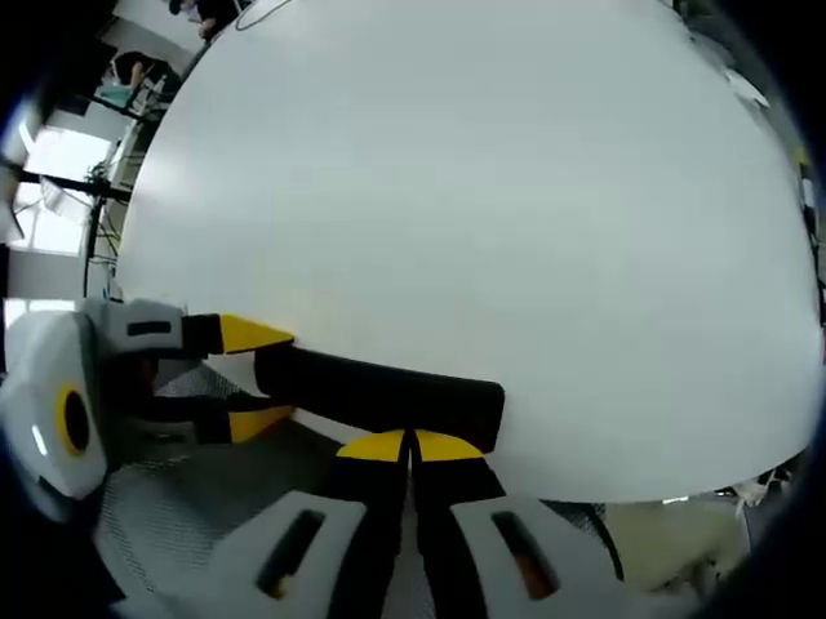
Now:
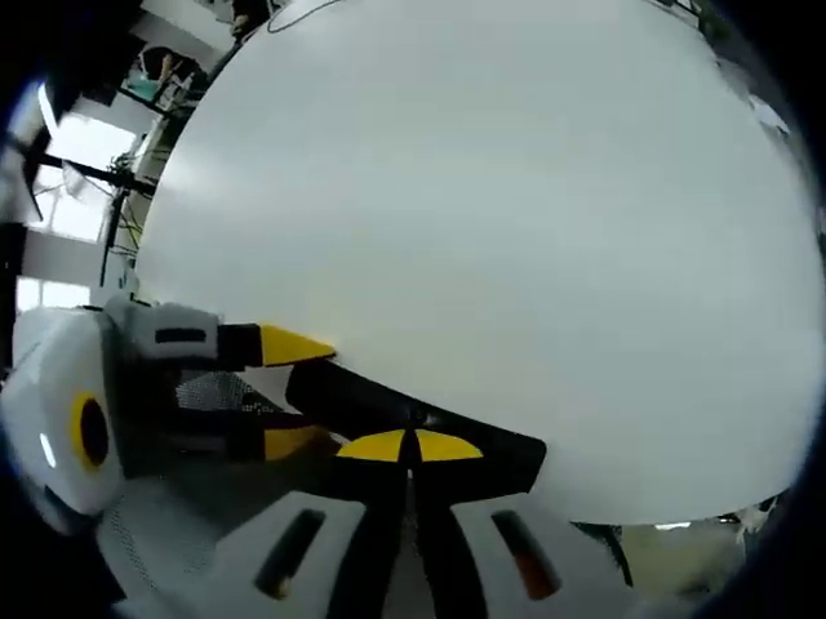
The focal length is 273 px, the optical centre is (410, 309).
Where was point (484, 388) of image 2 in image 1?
[437, 364]
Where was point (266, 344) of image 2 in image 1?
[226, 332]
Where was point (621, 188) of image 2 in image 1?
[576, 158]
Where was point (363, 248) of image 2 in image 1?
[317, 233]
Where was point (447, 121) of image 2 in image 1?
[398, 105]
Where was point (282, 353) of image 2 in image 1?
[241, 340]
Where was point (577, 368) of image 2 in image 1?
[533, 341]
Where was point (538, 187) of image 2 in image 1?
[486, 161]
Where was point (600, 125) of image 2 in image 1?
[555, 98]
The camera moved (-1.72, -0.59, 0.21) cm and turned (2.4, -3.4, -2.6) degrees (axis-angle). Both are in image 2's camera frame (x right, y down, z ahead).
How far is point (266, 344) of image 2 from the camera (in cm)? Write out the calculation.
Match in image 1: (226, 332)
Lens distortion: too large to triangulate
Depth ≈ 11.9 cm
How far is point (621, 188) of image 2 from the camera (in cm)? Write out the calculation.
Match in image 1: (576, 158)
Lens distortion: too large to triangulate
Depth ≈ 10.6 cm
